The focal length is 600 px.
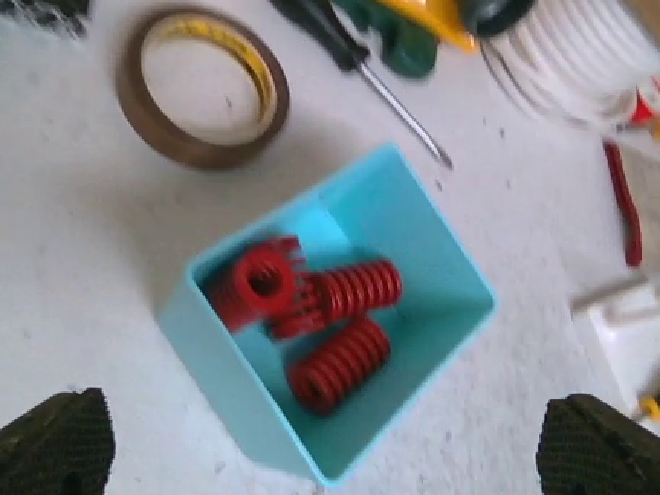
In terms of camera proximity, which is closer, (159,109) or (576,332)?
(159,109)

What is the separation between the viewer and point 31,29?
0.994 ft

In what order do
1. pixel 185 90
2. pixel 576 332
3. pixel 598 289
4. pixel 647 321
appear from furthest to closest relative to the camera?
pixel 598 289, pixel 576 332, pixel 647 321, pixel 185 90

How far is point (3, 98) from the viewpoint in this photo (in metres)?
0.285

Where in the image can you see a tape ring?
[203,89]

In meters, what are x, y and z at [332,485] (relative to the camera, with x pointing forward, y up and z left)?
(0.239, -0.093, -0.001)

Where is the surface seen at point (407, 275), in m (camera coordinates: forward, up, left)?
(0.352, -0.016, -0.045)

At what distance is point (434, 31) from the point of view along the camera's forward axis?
44.6cm

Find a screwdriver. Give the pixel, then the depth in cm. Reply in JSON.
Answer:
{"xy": [349, 51], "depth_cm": 40.2}

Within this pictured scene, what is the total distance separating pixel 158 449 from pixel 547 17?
421 millimetres

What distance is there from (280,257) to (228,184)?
3.09 inches

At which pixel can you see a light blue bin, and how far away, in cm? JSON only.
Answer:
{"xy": [440, 333], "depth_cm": 32.5}

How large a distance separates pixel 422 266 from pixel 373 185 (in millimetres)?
54

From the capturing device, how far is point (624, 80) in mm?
487

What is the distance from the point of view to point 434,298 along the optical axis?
1.131 feet

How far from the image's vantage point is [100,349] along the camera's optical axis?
275 mm

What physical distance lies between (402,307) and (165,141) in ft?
0.552

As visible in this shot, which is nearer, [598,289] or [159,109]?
[159,109]

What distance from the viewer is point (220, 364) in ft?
0.841

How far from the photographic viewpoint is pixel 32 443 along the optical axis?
2.79 inches
